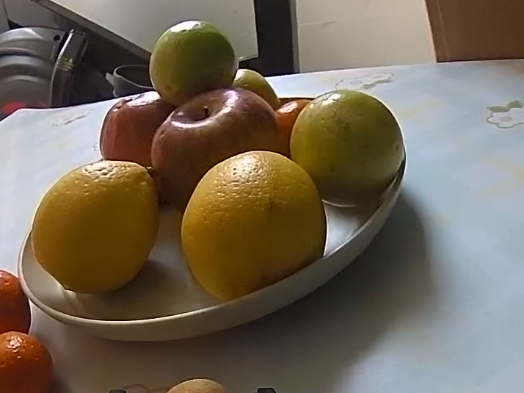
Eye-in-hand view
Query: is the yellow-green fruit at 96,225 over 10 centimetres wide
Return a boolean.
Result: false
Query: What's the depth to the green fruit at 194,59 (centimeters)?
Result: I'd estimate 25.8 centimetres.
